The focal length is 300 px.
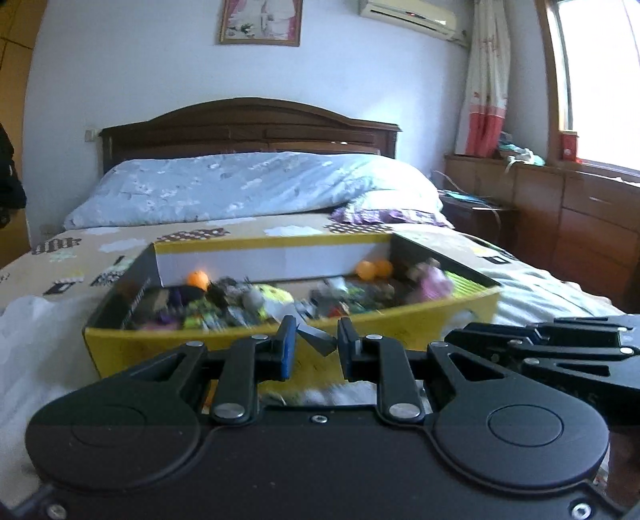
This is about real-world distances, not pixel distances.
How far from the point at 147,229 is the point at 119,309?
881 mm

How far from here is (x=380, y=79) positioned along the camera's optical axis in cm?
194.2

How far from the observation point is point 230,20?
1.566 meters

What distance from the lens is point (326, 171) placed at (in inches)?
54.82

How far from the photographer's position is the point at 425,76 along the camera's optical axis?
78.45 inches

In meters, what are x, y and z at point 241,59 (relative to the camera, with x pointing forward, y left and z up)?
(1.692, 0.533, 1.319)

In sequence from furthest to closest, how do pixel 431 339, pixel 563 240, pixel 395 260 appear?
pixel 563 240 → pixel 395 260 → pixel 431 339

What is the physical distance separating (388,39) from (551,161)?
1517mm

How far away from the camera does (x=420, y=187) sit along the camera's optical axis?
1.451 metres

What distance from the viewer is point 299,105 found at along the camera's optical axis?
6.067 ft

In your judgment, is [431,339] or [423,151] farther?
[423,151]

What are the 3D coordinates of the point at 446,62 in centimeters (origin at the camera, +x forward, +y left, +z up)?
(198.5, -108.5, 160.5)

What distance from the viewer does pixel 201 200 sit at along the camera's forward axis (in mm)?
1281

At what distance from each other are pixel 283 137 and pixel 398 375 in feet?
6.581

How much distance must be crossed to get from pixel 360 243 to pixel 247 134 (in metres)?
1.532

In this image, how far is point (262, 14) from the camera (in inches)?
62.95

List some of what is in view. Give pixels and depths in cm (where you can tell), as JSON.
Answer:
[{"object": "wooden cabinet", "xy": [592, 224]}, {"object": "blue quilt", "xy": [248, 184], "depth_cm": 139.2}, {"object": "yellow cardboard box", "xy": [224, 342]}]

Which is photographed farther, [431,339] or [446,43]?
[446,43]
